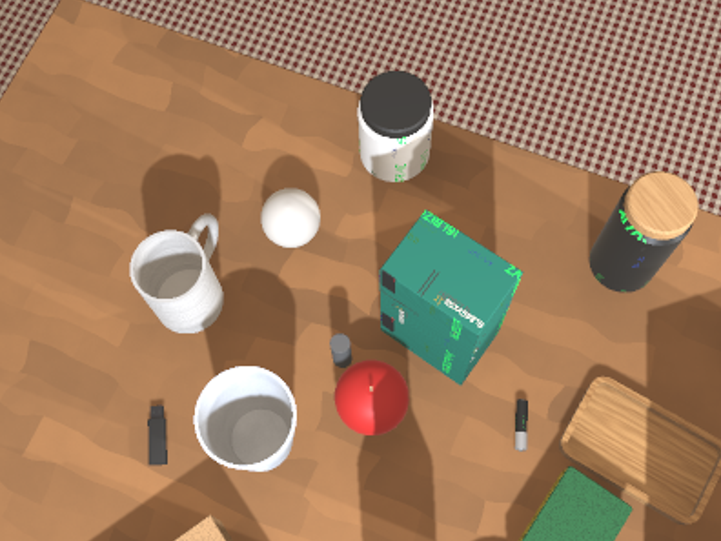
How far off is the tray at [643, 450] from whoever took this picture?
1) 856 millimetres 2) 298 millimetres 3) 505 millimetres
=> 1) 856 millimetres
please estimate depth for pixel [308, 500]
1) 478 millimetres 2) 850 millimetres
=> 2) 850 millimetres
is the box at [445, 296] further away than 1500 millimetres from cam
1) Yes 2) No
=> 2) No
